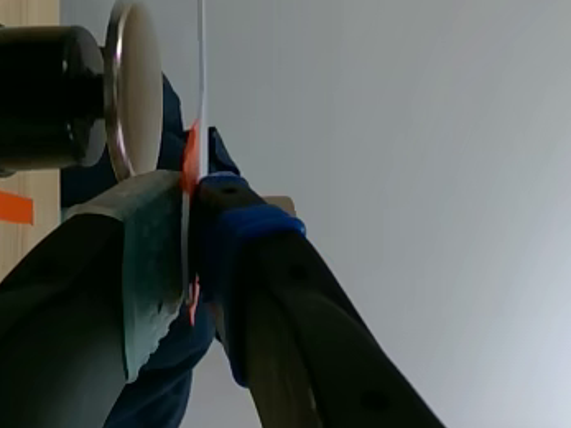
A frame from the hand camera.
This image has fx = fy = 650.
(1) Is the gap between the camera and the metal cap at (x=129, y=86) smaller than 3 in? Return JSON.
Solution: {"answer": false}
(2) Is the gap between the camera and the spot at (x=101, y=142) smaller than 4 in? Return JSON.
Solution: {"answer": false}
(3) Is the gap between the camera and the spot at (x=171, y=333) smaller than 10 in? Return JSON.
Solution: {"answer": false}
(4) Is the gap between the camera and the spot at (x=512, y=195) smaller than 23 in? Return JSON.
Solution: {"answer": false}
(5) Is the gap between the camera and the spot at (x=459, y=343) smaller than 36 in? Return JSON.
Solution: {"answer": false}
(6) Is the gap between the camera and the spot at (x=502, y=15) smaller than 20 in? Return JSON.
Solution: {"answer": false}
